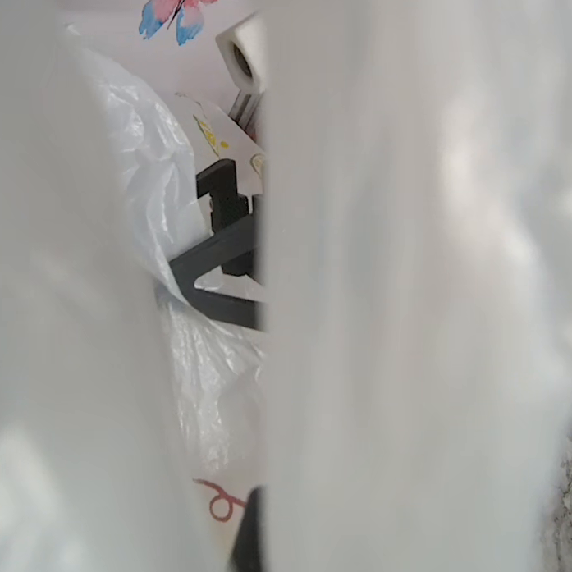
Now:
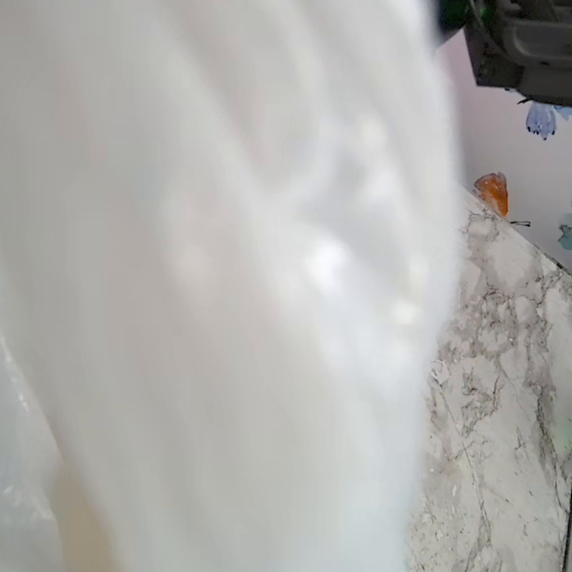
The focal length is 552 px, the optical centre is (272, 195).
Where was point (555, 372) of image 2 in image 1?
out of view
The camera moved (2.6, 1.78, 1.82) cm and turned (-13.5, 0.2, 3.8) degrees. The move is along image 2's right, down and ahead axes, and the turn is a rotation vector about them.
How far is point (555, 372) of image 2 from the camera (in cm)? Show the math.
Match in image 1: out of view, so can't triangulate
Depth ~ 61.5 cm
